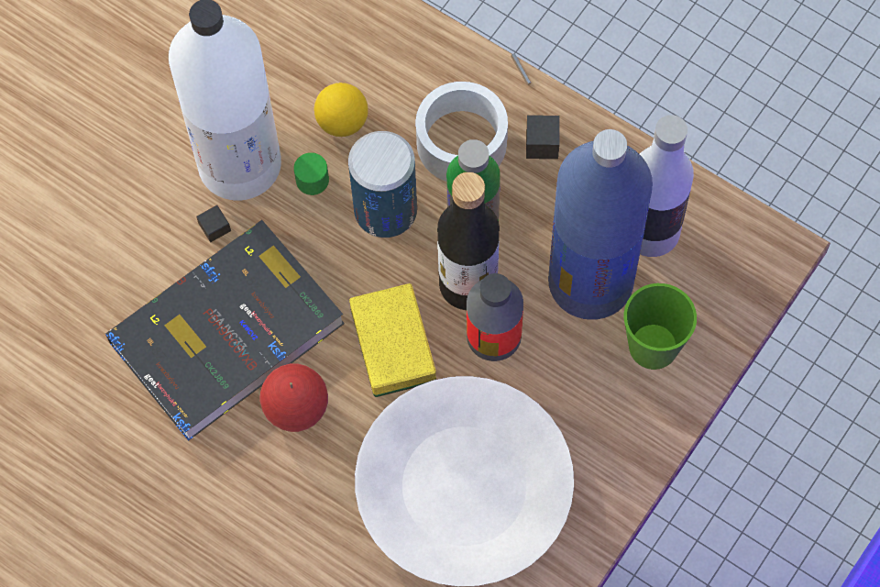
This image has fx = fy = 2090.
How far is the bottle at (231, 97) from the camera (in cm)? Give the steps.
Real span ≈ 8.6 cm
Endpoints: (181, 110), (268, 88)
Span in the image = √((268 - 181)² + (110 - 88)²) = 90 px
Depth = focal length · real span / span in the image = 2090 · 8.6 / 90 = 199.7 cm
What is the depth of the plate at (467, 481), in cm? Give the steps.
Real span ≈ 21.3 cm
Endpoints: (355, 481), (573, 481)
Span in the image = 573 - 355 = 218 px
Depth = focal length · real span / span in the image = 2090 · 21.3 / 218 = 204.2 cm
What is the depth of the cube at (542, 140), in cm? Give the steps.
Real span ≈ 4.4 cm
Endpoints: (542, 157), (543, 115)
Span in the image = √((543 - 542)² + (157 - 115)²) = 42 px
Depth = focal length · real span / span in the image = 2090 · 4.4 / 42 = 219.0 cm
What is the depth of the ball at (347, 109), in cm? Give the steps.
Real span ≈ 5.5 cm
Endpoints: (314, 109), (368, 109)
Span in the image = 368 - 314 = 54 px
Depth = focal length · real span / span in the image = 2090 · 5.5 / 54 = 212.9 cm
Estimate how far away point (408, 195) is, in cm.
209.4
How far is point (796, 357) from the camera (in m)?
3.103
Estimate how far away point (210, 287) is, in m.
2.117
